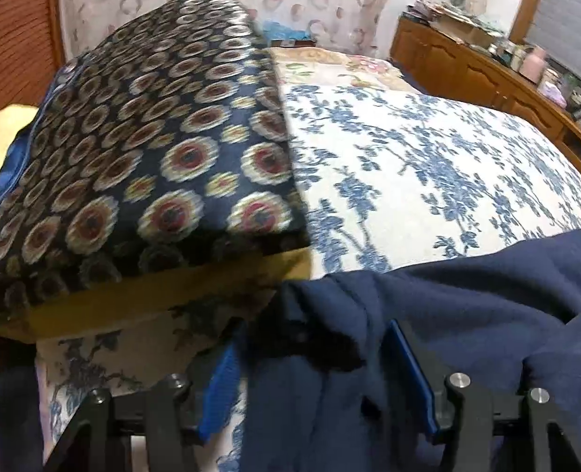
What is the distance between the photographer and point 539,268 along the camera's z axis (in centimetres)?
12.2

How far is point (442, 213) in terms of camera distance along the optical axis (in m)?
0.182

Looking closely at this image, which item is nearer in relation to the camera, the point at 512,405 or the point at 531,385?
the point at 512,405

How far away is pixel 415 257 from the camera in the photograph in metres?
0.155

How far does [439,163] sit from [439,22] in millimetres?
1940

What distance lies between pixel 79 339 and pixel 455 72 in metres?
1.969

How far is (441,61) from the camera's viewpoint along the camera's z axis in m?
1.434

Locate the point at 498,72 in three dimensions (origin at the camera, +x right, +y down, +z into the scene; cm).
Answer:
(107.2, -90.7, 105.7)

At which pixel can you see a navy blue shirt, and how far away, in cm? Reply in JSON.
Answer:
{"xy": [487, 313], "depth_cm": 11.1}

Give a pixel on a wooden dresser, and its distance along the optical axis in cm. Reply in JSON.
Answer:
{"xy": [511, 74], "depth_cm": 102.0}

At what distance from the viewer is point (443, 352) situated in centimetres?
10.6

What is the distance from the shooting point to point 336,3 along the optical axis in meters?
1.490

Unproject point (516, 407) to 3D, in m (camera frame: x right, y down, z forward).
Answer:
(0.064, 0.049, 0.052)

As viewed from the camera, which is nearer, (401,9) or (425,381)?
(425,381)

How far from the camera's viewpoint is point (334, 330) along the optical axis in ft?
0.337

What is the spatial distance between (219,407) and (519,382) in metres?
0.132

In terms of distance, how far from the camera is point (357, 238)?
0.160 m

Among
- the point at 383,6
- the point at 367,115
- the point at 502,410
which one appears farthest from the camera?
the point at 383,6

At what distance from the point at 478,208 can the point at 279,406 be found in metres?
0.200
